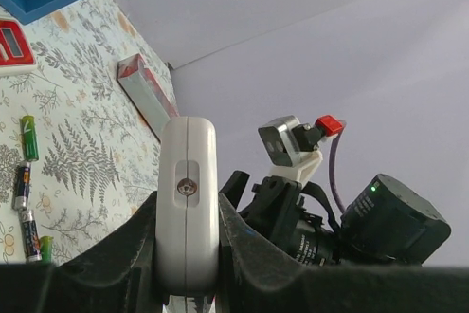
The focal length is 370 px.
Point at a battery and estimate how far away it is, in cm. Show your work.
Position in the image: (27, 124)
Opposite edges: (26, 115), (32, 161)
Size in pixels = √((32 − 26)² + (161 − 115)²) = 46 px
Physical size ≈ 4.3 cm
Depth = focal length × physical size ÷ size in pixels = 370 × 4.3 ÷ 46 = 34.6 cm
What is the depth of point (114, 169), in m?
0.492
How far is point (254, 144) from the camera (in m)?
0.885
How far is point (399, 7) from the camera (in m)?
0.865
